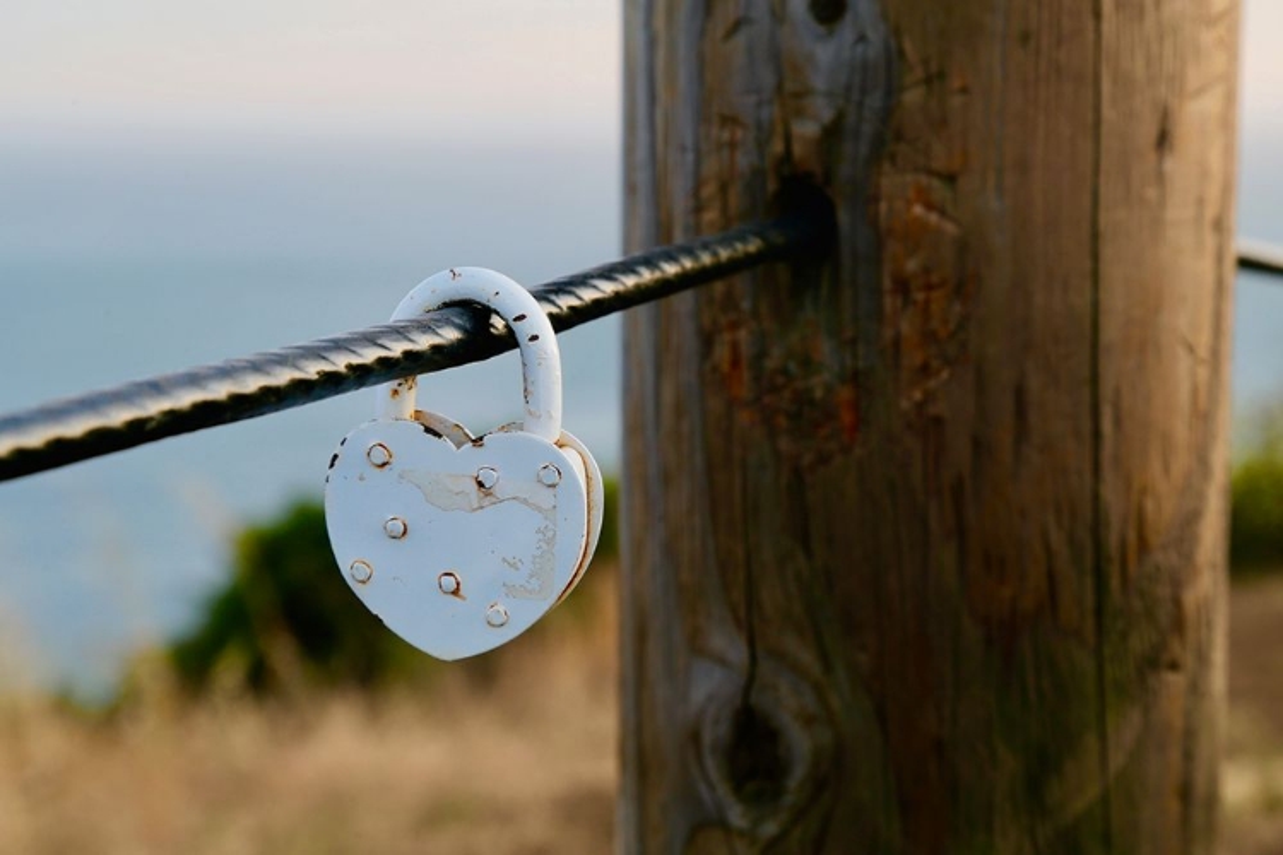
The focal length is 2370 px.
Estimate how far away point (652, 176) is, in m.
0.602
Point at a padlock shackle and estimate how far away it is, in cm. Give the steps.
Position in the image: (520, 327)
Edges: (406, 294), (560, 385)
Size in pixels = sqrt((560 - 406)**2 + (385 - 294)**2) = 179 px
Physical size ~ 3.5 cm
Depth = focal length * physical size / size in pixels = 2370 * 3.5 / 179 = 46.3 cm
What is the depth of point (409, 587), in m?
0.471
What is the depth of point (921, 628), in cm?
58.6
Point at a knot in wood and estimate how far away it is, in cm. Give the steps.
Position in the image: (767, 753)
Edges: (765, 664), (767, 842)
Size in pixels = sqrt((767 - 765)**2 + (842 - 664)**2) = 178 px
Physical size ~ 4.6 cm
Depth = focal length * physical size / size in pixels = 2370 * 4.6 / 178 = 61.2 cm
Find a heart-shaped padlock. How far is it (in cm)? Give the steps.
Position in the image: (466, 496)
Edges: (438, 657), (500, 274)
Size in pixels = sqrt((500 - 438)**2 + (657 - 274)**2) = 388 px
Physical size ~ 7.7 cm
Depth = focal length * physical size / size in pixels = 2370 * 7.7 / 388 = 47.0 cm
